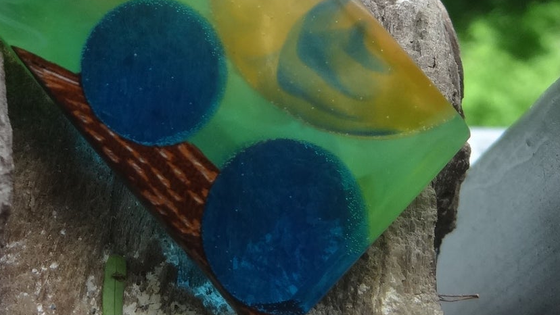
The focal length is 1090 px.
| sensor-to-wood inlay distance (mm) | 104 |
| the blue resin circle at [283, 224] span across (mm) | 16 |
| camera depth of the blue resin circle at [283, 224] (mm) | 104 |
